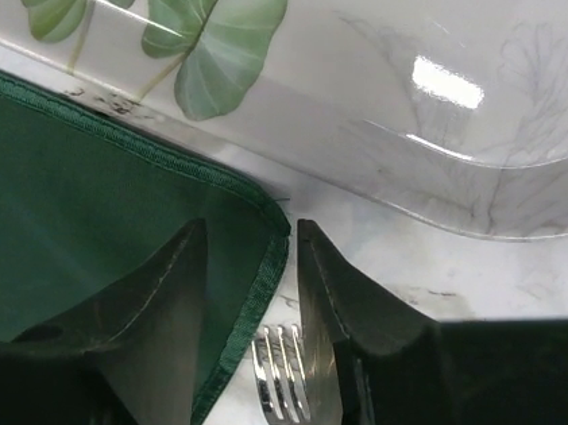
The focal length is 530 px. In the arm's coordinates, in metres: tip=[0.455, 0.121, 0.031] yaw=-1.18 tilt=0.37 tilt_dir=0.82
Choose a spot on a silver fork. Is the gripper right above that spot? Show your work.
Silver fork: pixel (275, 347)
Going straight down, the gripper lands at: (258, 207)
Gap right in the picture ≈ 0.003 m
Gap up in the picture ≈ -0.065 m
Picture right, in the arm's axes = (cos(yaw), sin(yaw)) = (cos(-1.18), sin(-1.18)) = (0.381, -0.925)
Picture up, in the arm's axes = (-sin(yaw), cos(yaw)) = (0.925, 0.381)
Move = gap right × picture right + gap up × picture up = 0.003 × (0.381, -0.925) + (-0.065) × (0.925, 0.381) = (-0.059, -0.028) m
Goal = tip + move = (0.455, 0.121) + (-0.059, -0.028) = (0.396, 0.093) m
Length of the move = √((-0.059)² + (-0.028)²) = 0.065 m
Lined up (within 0.02 m)? 0.065 ≥ 0.02, so no
